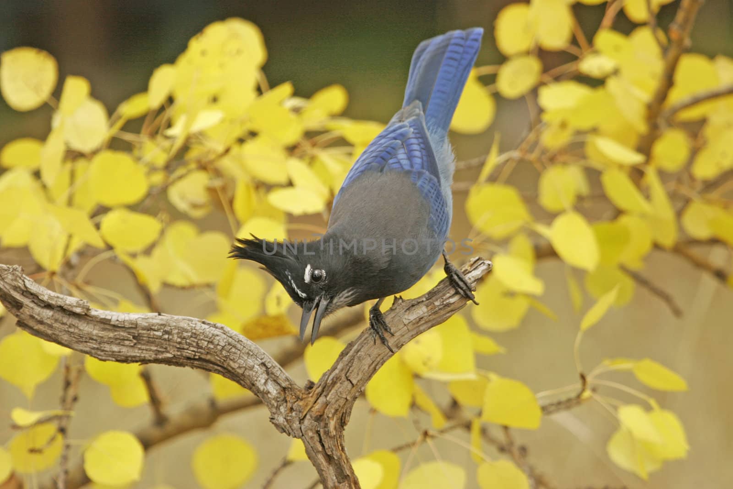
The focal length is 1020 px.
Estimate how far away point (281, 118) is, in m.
0.722
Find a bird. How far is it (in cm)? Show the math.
Position in the image: (383, 203)
Edge pixels: (302, 339), (482, 29)
Size in the image = √((482 - 302)² + (339 - 29)²) = 358 px
True size ≈ 24.0 cm
Depth = focal length · true size / size in the image = 1020 · 24.0 / 358 = 68.4 cm
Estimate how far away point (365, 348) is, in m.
0.593
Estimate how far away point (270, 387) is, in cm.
58.6
